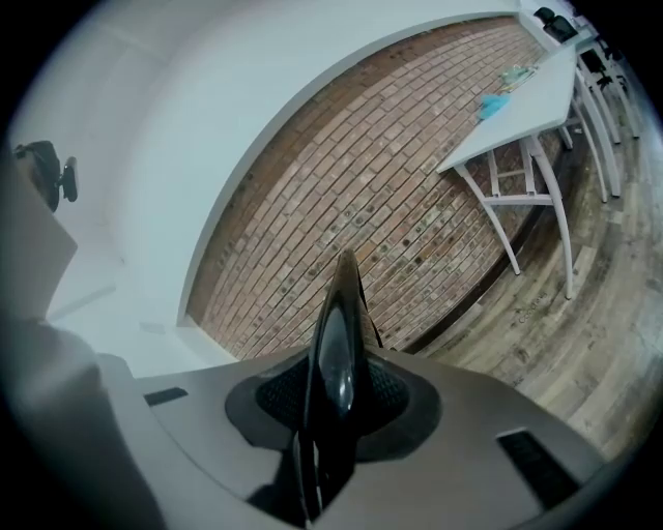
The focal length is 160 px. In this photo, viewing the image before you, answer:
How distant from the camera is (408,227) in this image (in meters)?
0.67

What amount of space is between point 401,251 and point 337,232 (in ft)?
1.04

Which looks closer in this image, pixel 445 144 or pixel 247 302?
pixel 445 144

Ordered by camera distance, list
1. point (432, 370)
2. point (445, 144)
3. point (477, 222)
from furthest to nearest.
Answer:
point (477, 222)
point (445, 144)
point (432, 370)

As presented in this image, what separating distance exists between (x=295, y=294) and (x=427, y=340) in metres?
0.83

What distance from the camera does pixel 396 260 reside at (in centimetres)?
72.1

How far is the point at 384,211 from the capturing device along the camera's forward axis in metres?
0.67

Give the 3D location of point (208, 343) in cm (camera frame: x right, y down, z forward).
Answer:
(-102.3, 62.1, 98.2)

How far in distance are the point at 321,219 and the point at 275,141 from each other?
0.47 meters

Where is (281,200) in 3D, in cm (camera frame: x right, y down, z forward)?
(-25.8, -32.0, 69.3)

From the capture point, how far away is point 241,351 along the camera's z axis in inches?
39.91

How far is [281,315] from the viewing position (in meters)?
0.87

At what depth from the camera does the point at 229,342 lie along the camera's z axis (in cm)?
100.3

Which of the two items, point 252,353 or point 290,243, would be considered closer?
point 290,243

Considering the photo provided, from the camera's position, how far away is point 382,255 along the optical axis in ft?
2.36

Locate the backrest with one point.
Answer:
(334,311)

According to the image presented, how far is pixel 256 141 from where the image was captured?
51.0 centimetres

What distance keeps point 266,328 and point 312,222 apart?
721 mm
